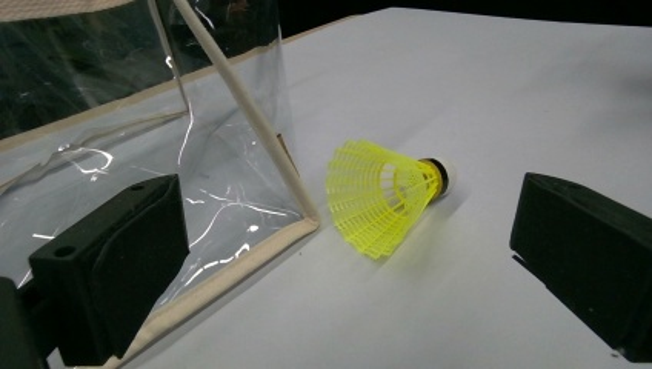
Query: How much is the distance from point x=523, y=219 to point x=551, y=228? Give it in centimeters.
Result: 0.8 cm.
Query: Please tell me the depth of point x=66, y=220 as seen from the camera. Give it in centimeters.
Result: 23.5 cm.
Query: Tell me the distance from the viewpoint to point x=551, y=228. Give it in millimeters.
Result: 78 mm.
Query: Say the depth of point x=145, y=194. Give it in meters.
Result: 0.077 m.
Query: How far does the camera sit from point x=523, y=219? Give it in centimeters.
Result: 8.6 cm.
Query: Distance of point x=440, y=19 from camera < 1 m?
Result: Yes.
